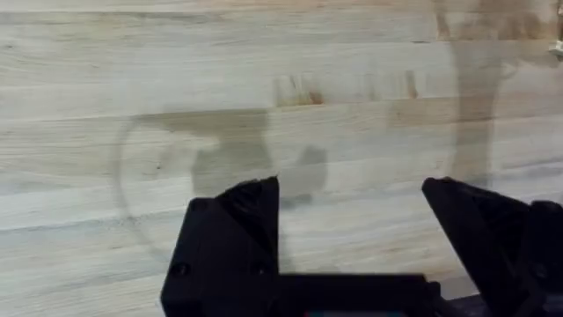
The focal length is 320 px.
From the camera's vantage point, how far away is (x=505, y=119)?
0.568m

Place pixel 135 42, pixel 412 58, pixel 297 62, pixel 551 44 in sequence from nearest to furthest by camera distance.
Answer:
pixel 135 42 < pixel 297 62 < pixel 412 58 < pixel 551 44

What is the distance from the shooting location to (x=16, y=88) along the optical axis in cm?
41.0

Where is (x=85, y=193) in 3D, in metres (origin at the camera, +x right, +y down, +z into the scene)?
(-0.263, 0.043, 0.436)

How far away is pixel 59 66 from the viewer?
0.419 m

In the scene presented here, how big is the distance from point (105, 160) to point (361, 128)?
38.2cm

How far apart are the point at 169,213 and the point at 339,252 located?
0.891ft

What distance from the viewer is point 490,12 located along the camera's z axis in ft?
1.797

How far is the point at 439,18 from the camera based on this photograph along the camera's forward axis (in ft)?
1.734

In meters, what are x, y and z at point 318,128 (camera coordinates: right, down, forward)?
(0.061, -0.052, 0.498)

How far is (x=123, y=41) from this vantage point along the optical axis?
1.420ft

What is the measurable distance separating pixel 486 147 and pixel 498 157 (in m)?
0.032

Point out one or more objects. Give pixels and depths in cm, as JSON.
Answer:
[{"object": "pale plank table", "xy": [263, 71], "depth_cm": 47.4}]

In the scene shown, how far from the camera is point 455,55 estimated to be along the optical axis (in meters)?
0.539

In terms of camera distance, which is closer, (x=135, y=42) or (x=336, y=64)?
(x=135, y=42)

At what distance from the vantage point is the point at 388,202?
0.532m

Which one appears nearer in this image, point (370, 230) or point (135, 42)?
point (135, 42)

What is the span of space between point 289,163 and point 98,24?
324mm
